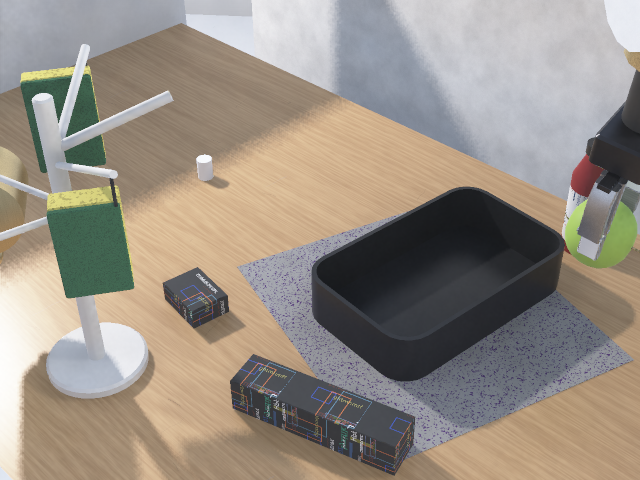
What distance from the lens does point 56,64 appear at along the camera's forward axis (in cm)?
159.8

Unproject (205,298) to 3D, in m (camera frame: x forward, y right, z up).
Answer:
(1.090, -0.132, -0.067)

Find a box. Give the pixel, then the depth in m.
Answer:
[196,297], 1.092 m

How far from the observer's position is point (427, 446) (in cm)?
94.6

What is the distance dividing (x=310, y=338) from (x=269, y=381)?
123 mm

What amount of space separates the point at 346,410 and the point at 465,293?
0.268m

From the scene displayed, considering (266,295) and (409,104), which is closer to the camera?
(266,295)

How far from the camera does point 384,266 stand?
117.0cm

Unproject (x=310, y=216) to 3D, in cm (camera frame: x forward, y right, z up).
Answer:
(126.2, -1.3, 3.1)

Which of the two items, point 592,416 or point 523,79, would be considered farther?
point 523,79

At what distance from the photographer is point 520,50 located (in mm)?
1468

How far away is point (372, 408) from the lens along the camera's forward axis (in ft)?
3.054

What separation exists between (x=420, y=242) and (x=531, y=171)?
1.434 ft

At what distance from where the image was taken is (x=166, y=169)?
135.8 cm

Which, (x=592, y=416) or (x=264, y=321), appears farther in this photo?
(x=264, y=321)

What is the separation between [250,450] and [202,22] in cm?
262.1

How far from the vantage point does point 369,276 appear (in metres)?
1.155

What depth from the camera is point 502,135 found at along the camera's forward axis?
1572mm
